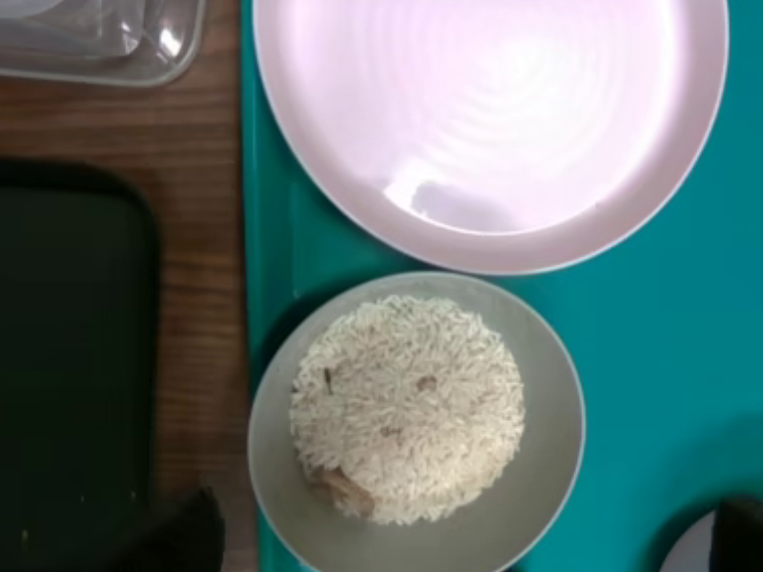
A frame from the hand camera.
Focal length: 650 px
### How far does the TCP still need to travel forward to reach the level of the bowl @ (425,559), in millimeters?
112

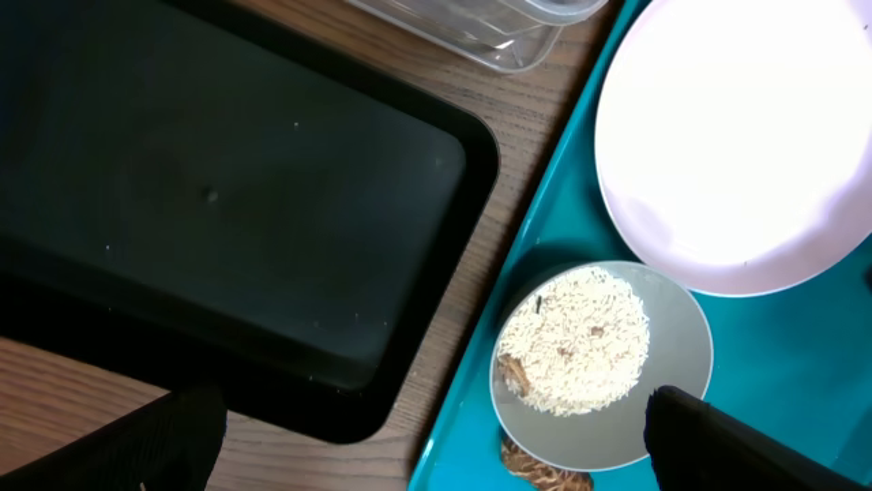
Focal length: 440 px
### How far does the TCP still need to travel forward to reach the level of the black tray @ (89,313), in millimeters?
135

